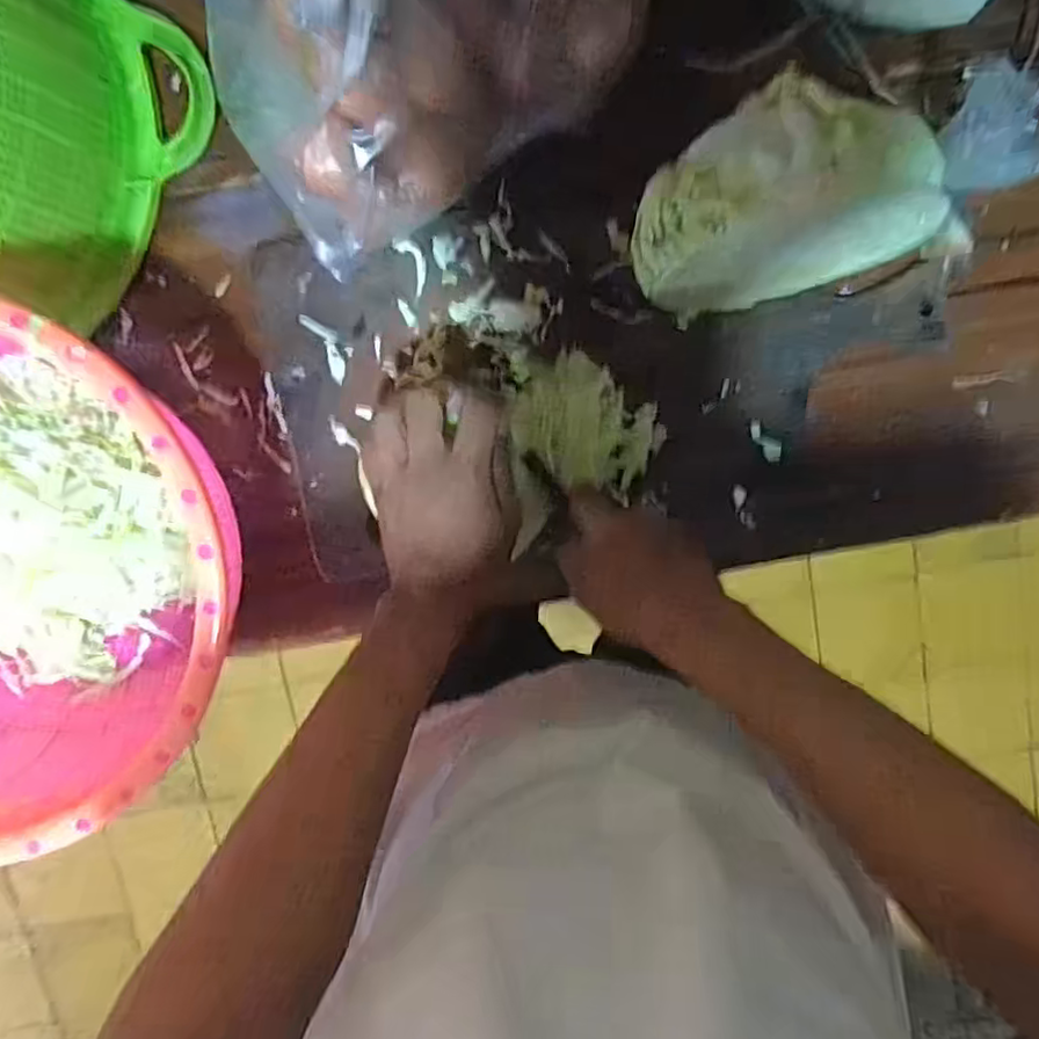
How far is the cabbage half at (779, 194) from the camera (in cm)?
44.6
